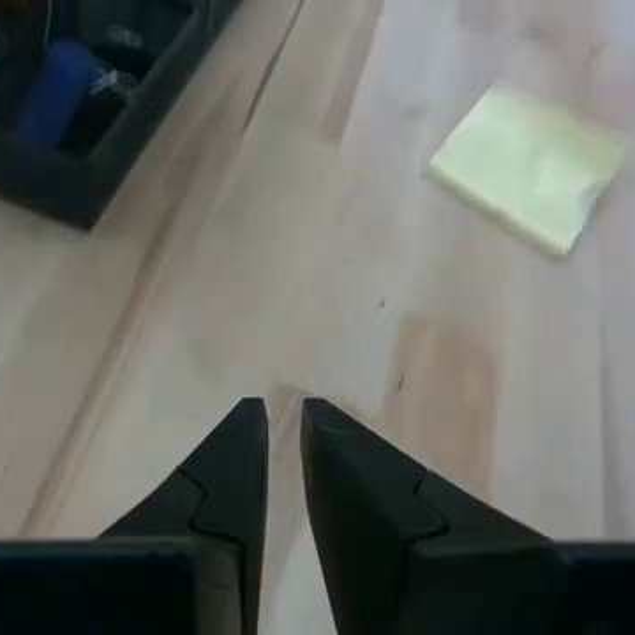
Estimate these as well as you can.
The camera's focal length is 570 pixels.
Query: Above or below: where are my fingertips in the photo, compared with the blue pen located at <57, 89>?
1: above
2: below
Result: 2: below
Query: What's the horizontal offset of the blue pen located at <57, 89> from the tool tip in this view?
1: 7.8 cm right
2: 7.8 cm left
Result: 2: 7.8 cm left
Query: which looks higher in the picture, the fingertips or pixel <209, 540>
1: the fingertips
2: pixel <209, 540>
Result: 1: the fingertips
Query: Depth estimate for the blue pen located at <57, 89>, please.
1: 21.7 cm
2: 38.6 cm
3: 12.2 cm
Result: 1: 21.7 cm
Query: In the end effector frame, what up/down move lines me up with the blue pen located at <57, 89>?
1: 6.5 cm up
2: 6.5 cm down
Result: 1: 6.5 cm up
